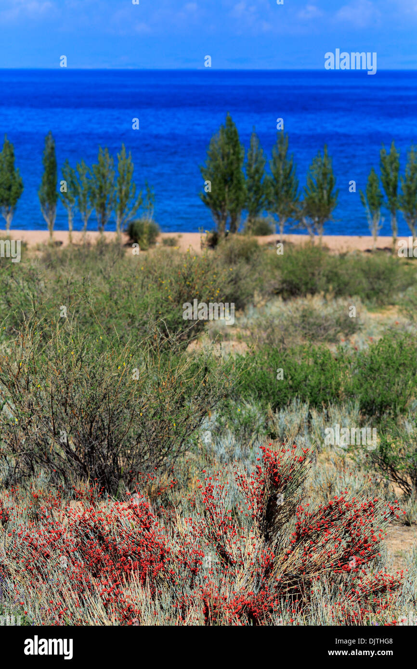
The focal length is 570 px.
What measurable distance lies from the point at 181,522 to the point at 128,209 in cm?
2674

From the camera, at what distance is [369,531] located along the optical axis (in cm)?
349

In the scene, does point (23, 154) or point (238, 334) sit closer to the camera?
point (238, 334)

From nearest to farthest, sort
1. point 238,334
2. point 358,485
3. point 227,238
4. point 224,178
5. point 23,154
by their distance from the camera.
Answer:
point 358,485
point 238,334
point 227,238
point 224,178
point 23,154

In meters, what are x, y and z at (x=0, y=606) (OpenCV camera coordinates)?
(-1.18, 1.54, 3.23)

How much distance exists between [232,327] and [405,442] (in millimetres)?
6808

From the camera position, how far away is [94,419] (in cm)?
445

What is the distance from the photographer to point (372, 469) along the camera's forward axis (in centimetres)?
517

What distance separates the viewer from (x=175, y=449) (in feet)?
16.7

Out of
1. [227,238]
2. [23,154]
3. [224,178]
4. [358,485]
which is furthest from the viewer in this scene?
[23,154]

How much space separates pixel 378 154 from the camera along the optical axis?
7169 cm

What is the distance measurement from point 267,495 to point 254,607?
26.9 inches

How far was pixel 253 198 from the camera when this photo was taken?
3080 cm

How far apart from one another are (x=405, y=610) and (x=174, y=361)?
3.05m

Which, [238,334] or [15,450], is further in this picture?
[238,334]

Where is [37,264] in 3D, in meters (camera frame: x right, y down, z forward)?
(-2.84, -1.16, 9.45)

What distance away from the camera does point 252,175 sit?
30.8 m

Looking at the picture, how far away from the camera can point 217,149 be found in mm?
26578

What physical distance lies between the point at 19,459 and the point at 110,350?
1275 millimetres

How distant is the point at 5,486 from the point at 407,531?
10.6 ft

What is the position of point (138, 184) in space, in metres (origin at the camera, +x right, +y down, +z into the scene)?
(-6.84, -14.80, 55.97)

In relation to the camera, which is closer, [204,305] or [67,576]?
[67,576]

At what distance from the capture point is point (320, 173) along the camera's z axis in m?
30.8
